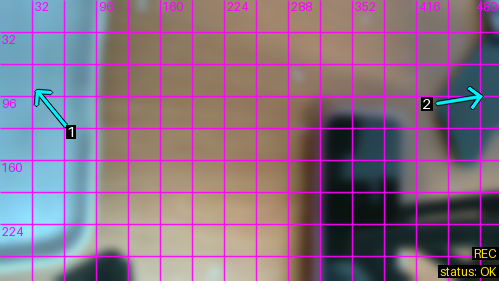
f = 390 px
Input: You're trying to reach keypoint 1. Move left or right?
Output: Left
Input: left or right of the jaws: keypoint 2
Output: Right
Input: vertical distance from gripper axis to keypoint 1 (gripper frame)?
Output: 27 mm up
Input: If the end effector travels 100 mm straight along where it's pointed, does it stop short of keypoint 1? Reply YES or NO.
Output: NO
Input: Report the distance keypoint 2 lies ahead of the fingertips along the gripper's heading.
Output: 254 mm
